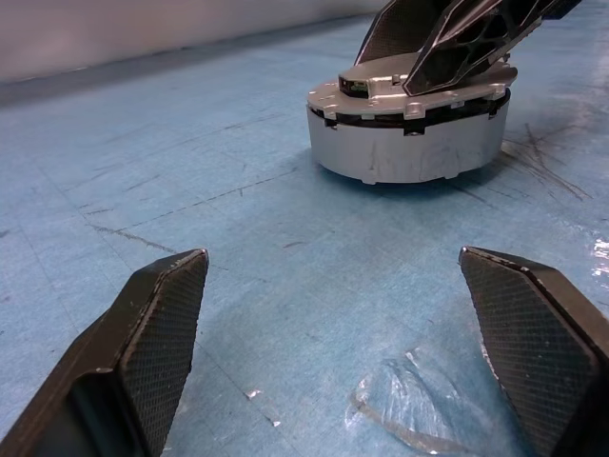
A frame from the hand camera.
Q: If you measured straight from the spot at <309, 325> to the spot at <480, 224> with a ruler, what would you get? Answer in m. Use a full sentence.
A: As the crow flies, the spot at <309, 325> to the spot at <480, 224> is 0.082 m.
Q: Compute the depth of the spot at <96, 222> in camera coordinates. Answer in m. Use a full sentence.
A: The camera is separated from the spot at <96, 222> by 0.173 m.
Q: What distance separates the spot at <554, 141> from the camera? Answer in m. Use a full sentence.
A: From the viewpoint of this photo, the spot at <554, 141> is 0.203 m away.
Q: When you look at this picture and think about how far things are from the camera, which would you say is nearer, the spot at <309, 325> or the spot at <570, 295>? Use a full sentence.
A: When the spot at <309, 325> and the spot at <570, 295> are compared by distance to the camera, the closer is the spot at <570, 295>.
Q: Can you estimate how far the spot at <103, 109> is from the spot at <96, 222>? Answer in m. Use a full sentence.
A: The straight-line distance between the spot at <96, 222> and the spot at <103, 109> is 0.225 m.
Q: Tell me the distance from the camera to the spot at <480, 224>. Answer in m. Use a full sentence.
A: The spot at <480, 224> appears at a camera distance of 0.147 m.
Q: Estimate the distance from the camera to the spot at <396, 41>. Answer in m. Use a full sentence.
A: The z-distance from the camera to the spot at <396, 41> is 0.187 m.
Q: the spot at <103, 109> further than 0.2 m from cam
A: yes
